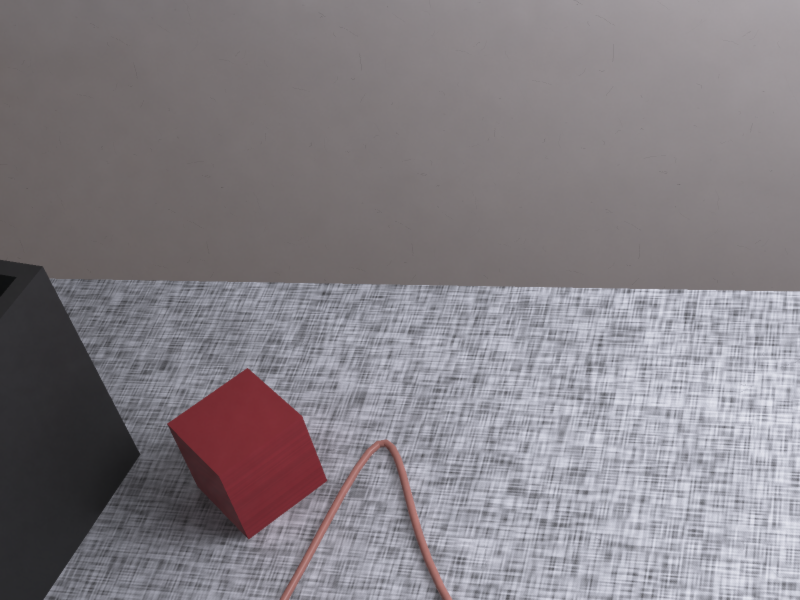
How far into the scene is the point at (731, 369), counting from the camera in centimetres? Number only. 61.8
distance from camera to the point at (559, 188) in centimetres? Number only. 90.6
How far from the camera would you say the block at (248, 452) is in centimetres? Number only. 58.4
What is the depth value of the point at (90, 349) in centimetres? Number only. 72.0
